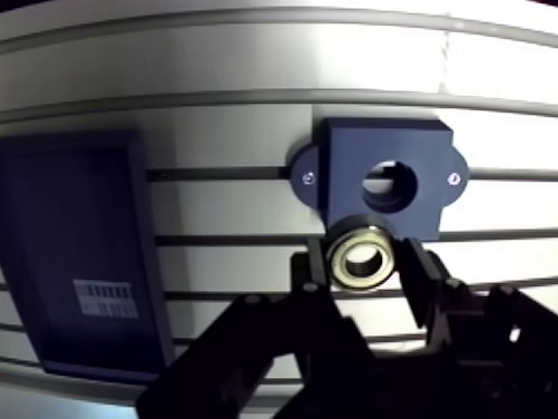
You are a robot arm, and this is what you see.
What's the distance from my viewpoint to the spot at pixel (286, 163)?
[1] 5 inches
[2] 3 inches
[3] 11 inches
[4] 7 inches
[3] 11 inches
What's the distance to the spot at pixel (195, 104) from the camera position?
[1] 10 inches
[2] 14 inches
[1] 10 inches
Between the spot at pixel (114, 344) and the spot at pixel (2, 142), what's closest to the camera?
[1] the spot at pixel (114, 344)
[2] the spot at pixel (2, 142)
[2] the spot at pixel (2, 142)
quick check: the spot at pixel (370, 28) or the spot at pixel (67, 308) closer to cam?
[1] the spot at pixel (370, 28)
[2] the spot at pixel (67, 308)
[1] the spot at pixel (370, 28)
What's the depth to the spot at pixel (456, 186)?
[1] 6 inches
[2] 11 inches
[2] 11 inches
